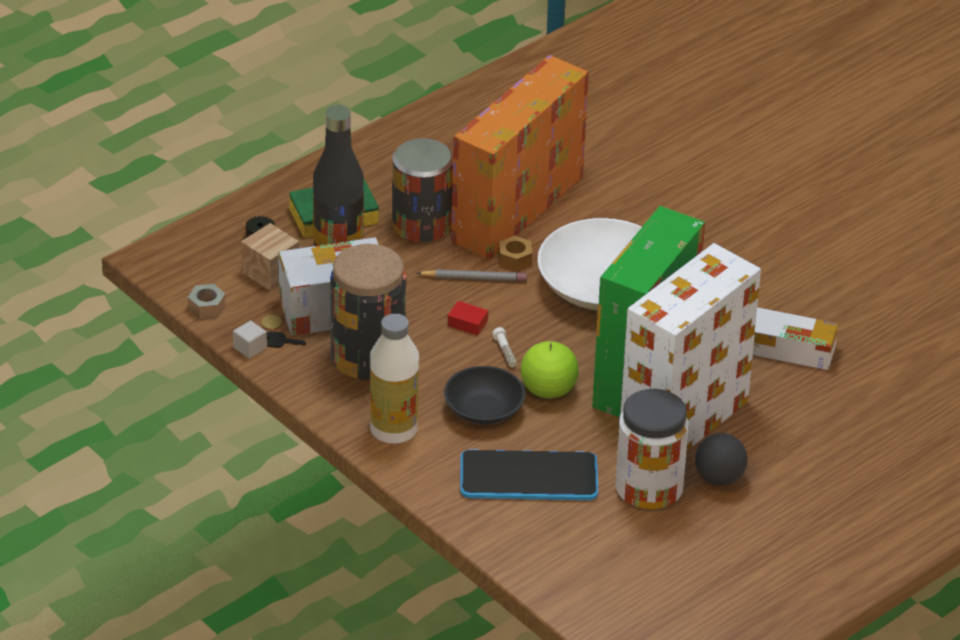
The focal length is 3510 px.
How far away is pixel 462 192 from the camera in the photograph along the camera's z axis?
13.809 feet

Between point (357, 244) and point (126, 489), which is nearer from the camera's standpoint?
point (357, 244)

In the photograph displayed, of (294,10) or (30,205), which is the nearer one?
(30,205)

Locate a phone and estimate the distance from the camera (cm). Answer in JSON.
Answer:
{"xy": [529, 475], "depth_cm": 394.7}

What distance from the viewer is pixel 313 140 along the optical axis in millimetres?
5527

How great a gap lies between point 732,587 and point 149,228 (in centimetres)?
176.2

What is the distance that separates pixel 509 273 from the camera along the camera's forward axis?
13.814 feet

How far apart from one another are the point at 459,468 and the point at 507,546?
136 mm

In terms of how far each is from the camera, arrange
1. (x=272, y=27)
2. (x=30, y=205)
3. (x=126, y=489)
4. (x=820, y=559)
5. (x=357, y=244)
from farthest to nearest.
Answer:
(x=272, y=27) > (x=30, y=205) > (x=126, y=489) > (x=357, y=244) > (x=820, y=559)

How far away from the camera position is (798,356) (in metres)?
4.106

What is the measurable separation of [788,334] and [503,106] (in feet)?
1.458

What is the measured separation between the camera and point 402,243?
4266 mm

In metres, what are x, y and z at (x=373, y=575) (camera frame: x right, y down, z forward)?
(-0.145, 0.349, 4.795)

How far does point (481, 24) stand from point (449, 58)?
0.109 metres

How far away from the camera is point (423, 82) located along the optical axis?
222.40 inches

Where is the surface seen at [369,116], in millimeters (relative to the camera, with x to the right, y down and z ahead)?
(-176, -323, 5577)

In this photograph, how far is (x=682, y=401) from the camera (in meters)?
3.876

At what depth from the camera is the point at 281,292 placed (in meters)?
4.156
